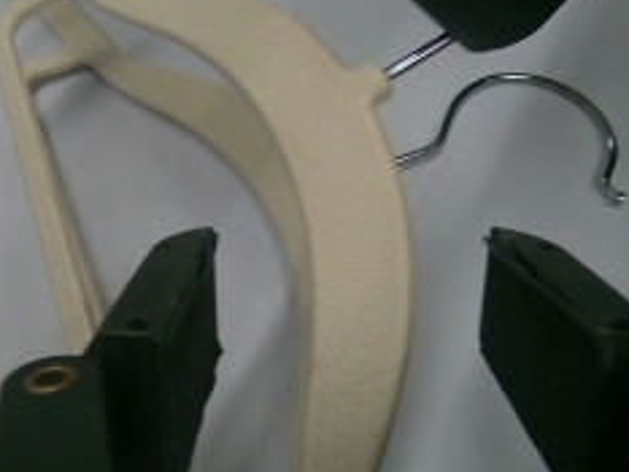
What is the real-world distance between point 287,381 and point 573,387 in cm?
6.8

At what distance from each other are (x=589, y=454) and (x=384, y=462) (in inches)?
2.21

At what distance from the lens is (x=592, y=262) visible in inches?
5.84

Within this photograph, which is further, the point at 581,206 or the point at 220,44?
the point at 581,206

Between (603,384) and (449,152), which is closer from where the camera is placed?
(603,384)

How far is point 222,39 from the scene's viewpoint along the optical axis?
116 millimetres

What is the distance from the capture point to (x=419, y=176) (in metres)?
0.159

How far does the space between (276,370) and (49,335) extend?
5.3 cm

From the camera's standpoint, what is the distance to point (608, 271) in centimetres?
14.8

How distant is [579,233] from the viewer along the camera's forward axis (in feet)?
0.500

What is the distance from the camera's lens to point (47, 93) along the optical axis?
0.168m

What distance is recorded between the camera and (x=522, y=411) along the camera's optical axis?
0.298 ft

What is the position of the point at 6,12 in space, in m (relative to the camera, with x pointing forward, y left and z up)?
(0.166, 0.089, 0.065)

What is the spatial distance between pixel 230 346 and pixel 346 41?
0.334ft

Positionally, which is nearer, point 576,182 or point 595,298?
point 595,298

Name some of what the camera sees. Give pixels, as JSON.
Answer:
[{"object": "wire hook stem", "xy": [419, 55]}]

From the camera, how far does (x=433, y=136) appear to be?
6.51 inches

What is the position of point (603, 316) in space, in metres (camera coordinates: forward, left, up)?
(0.075, -0.036, -0.010)
